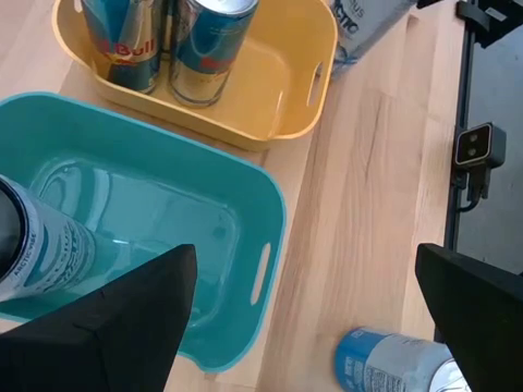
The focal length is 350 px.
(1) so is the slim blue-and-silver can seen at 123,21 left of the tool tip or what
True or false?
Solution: true
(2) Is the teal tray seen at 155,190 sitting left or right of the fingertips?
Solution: Aligning the TCP with the teal tray requires a shift to the left.
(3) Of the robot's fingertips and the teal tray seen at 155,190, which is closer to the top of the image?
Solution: The teal tray seen at 155,190 is nearer the top of the image than the robot's fingertips.
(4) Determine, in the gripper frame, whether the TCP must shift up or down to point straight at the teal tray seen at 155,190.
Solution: In the gripper's own frame, the vertical direction toward the teal tray seen at 155,190 is down.
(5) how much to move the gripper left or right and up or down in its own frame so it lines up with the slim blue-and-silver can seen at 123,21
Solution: In the gripper's frame, pointing the fingers straight at the slim blue-and-silver can seen at 123,21 calls for a shift of 0.103 m left and 0.085 m up.
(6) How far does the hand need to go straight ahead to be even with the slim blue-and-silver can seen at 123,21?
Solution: Measured along the approach axis, the fingertips are short of the slim blue-and-silver can seen at 123,21 by 0.144 m.
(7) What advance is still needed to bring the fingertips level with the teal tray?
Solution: The fingertips would come level with the teal tray after a forward move of 0.196 m.
